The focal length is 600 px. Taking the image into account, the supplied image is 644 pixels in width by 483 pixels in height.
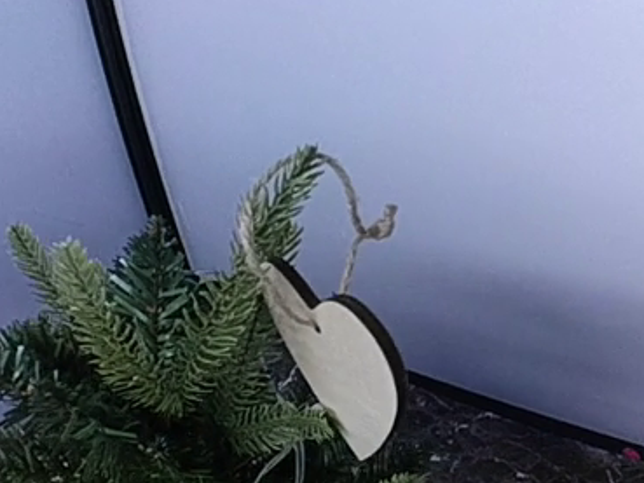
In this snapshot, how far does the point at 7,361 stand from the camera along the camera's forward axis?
0.689ft

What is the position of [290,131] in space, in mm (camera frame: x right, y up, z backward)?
(-38, 128, -691)

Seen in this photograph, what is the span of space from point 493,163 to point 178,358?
0.403 metres

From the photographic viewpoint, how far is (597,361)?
0.552m

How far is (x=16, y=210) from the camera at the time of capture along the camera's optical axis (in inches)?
30.37

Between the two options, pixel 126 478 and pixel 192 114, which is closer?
pixel 126 478

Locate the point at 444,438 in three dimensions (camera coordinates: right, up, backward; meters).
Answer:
(0.130, -0.214, -0.614)

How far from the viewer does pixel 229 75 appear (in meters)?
0.716

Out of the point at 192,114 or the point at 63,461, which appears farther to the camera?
the point at 192,114

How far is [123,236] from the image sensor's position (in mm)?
924

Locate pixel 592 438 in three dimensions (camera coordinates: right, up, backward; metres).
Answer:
(0.290, -0.213, -0.575)

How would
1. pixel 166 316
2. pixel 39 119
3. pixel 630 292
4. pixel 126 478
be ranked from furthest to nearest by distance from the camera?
pixel 39 119
pixel 630 292
pixel 166 316
pixel 126 478

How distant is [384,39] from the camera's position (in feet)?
1.799

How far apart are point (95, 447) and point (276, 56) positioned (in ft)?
1.745

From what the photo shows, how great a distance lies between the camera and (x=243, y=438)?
0.235m

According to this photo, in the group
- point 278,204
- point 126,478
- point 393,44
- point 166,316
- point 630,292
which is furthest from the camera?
point 393,44

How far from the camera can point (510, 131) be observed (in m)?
0.508

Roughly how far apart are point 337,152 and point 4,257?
0.495 metres

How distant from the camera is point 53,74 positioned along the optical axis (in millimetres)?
776

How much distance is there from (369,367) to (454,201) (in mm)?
441

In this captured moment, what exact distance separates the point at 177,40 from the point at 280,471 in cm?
64.3

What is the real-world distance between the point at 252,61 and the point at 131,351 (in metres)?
0.546

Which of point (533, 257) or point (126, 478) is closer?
point (126, 478)
